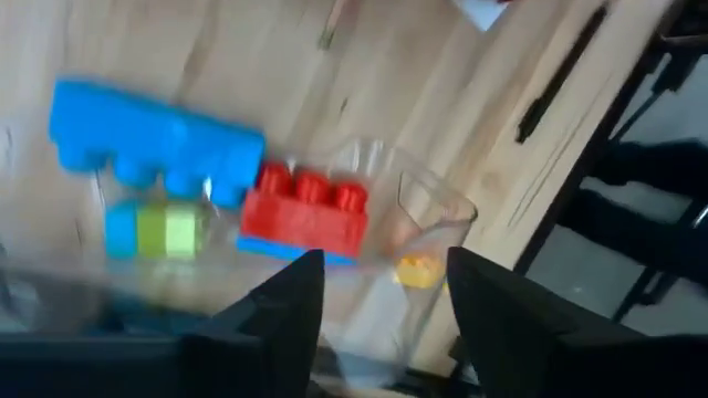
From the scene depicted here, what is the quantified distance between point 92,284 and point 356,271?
0.219 m

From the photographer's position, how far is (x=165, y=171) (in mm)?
248

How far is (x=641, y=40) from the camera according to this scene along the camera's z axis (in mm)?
339

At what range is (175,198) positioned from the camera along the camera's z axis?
0.275 meters

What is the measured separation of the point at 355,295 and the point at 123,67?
26.5 centimetres

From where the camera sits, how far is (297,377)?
70 mm

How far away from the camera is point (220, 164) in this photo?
0.817 ft

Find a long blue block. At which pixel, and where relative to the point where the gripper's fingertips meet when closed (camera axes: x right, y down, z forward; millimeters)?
[155,139], offset (-143, -60, 125)

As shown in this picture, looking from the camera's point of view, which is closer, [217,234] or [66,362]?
[66,362]

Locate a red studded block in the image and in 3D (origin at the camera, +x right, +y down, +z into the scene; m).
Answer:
(304, 210), at (-0.040, 0.006, 0.272)

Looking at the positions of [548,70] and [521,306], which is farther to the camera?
[548,70]

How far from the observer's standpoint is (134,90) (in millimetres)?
252

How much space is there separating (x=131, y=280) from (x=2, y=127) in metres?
0.136

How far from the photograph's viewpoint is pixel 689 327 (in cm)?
162.9

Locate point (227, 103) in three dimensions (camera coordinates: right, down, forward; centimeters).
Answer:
(-9.8, -7.5, 26.9)

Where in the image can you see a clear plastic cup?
(426, 210)

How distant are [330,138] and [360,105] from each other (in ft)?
0.120

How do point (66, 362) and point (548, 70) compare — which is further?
point (548, 70)

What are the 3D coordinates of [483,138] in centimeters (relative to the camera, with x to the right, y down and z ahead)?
(11.7, -5.9, 33.0)

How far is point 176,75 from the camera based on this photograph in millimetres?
256
